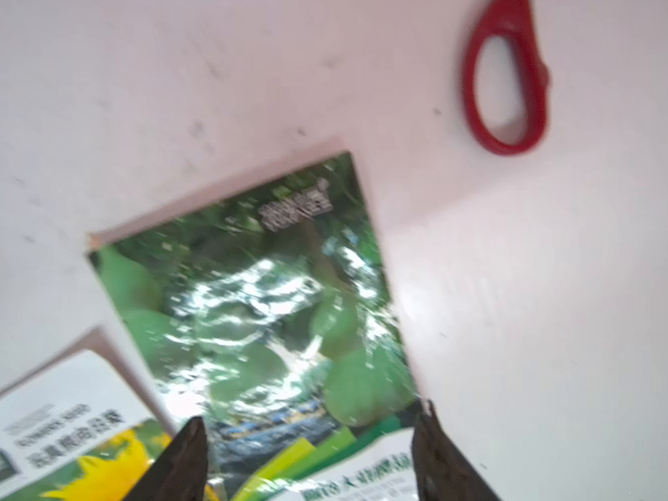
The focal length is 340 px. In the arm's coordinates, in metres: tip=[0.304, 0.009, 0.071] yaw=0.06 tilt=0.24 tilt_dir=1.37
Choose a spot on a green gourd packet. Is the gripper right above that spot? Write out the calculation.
Green gourd packet: pixel (265, 306)
Going straight down, the gripper lands at: (307, 325)
Error right in the image ~ -0.020 m
Error up in the image ~ 0.009 m
Image right, in the arm's axes = (cos(yaw), sin(yaw)) = (cos(0.06), sin(0.06)) = (0.998, 0.060)
Image up, in the arm's axes = (-sin(yaw), cos(yaw)) = (-0.060, 0.998)
Move = error right * image right + error up * image up = -0.020 * (0.998, 0.060) + 0.009 * (-0.060, 0.998) = (-0.021, 0.008) m
Target = tip + move = (0.304, 0.009) + (-0.021, 0.008) = (0.283, 0.017) m
Distance to move = sqrt((-0.021)**2 + 0.008**2) = 0.022 m
Lined up (within 0.02 m)? 0.022 >= 0.02, so no
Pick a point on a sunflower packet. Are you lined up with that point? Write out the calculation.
Sunflower packet: pixel (72, 462)
Going straight down, the gripper lands at: (307, 325)
Error right in the image ~ -0.118 m
Error up in the image ~ -0.068 m
Image right, in the arm's axes = (cos(yaw), sin(yaw)) = (cos(0.06), sin(0.06)) = (0.998, 0.060)
Image up, in the arm's axes = (-sin(yaw), cos(yaw)) = (-0.060, 0.998)
Move = error right * image right + error up * image up = -0.118 * (0.998, 0.060) + (-0.068) * (-0.060, 0.998) = (-0.114, -0.075) m
Target = tip + move = (0.304, 0.009) + (-0.114, -0.075) = (0.190, -0.066) m
Distance to move = sqrt((-0.114)**2 + (-0.075)**2) = 0.136 m
Lined up (within 0.02 m)? 0.136 >= 0.02, so no
